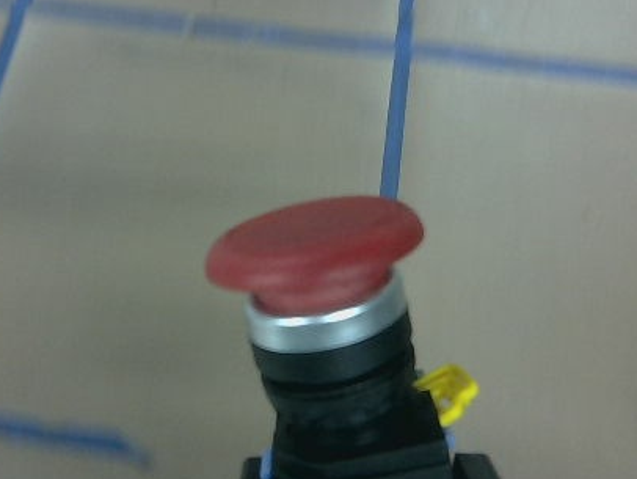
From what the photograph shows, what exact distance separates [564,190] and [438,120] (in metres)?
0.08

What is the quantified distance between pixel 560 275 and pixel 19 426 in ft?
0.94

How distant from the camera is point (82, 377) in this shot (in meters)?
0.36

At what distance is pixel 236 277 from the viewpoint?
0.12 meters

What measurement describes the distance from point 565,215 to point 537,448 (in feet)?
0.42

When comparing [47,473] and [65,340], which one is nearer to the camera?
[47,473]

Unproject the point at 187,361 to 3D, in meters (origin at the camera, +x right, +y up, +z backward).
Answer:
(-0.066, -0.061, -0.364)

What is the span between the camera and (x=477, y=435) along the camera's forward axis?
35.7 cm

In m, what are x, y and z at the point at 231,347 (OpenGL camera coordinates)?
(-0.044, -0.055, -0.368)

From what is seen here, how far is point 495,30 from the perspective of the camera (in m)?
0.45

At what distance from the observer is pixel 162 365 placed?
0.36 meters

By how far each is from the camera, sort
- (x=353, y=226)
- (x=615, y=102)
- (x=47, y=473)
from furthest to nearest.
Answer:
(x=615, y=102), (x=47, y=473), (x=353, y=226)

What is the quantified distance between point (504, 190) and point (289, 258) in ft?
1.03

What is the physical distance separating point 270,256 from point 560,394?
0.950ft

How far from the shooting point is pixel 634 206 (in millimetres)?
408

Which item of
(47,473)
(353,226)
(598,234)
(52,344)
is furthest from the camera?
(598,234)

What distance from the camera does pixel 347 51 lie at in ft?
1.43

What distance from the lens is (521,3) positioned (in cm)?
45.3

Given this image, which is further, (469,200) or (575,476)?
(469,200)

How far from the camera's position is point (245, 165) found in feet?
1.34

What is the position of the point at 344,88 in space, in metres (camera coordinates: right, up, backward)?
(0.015, 0.089, -0.428)

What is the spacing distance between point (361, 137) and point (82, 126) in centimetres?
16.0

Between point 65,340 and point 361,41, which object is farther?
point 361,41
